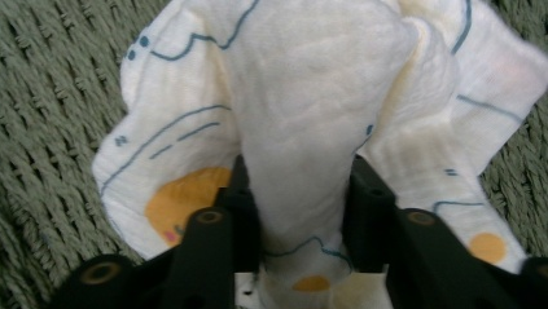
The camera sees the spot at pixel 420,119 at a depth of 94 mm.
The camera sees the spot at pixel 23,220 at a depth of 133 mm.
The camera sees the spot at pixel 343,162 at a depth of 84 mm.
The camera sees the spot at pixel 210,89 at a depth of 88 mm.
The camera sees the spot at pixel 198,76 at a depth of 86 mm.
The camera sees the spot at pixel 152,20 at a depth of 89 mm.
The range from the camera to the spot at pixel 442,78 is 88 mm.
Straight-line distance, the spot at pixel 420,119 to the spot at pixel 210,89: 70 mm.
